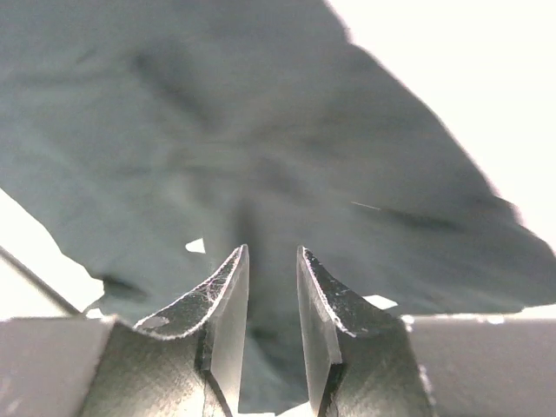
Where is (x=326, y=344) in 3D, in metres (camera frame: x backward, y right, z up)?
(-0.066, 0.010, -0.026)

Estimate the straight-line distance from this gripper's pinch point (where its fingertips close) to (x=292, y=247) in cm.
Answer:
11.2

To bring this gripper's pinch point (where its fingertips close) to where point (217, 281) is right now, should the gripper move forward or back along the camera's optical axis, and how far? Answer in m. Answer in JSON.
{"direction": "back", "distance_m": 0.044}

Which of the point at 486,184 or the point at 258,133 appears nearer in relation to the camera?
the point at 486,184

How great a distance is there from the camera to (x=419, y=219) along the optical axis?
0.216 meters

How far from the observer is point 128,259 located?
33.6 cm

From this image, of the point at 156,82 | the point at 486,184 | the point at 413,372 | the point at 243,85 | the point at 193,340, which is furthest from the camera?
the point at 156,82

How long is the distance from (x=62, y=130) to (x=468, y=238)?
0.340 meters

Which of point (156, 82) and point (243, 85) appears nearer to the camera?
point (243, 85)

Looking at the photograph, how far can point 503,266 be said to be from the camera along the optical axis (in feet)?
0.681

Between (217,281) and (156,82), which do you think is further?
(156,82)

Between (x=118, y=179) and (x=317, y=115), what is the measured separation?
191mm

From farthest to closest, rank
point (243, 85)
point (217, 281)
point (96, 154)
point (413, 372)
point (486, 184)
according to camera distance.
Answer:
point (96, 154), point (243, 85), point (486, 184), point (217, 281), point (413, 372)

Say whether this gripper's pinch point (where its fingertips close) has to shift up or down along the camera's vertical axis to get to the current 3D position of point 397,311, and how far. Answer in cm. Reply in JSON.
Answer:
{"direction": "down", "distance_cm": 5.4}

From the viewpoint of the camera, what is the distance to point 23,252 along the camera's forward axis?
409 millimetres

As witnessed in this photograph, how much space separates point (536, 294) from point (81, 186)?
37.5 centimetres

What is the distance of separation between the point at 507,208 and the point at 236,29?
0.197 meters

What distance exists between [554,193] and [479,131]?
0.052m

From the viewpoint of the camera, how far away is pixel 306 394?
31.4cm

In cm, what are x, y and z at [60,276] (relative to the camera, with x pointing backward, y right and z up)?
(-39.7, -25.5, -7.9)

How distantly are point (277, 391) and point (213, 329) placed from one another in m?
0.298

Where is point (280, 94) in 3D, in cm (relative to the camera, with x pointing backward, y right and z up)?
(-22.0, 0.2, 7.5)

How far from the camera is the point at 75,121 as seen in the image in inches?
11.67

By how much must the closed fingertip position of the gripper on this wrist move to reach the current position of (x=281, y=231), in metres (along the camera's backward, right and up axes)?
(-0.109, 0.005, 0.004)

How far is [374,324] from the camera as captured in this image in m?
0.071

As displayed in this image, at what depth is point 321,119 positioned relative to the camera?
0.216 metres

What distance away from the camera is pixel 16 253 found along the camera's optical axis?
1.365 ft
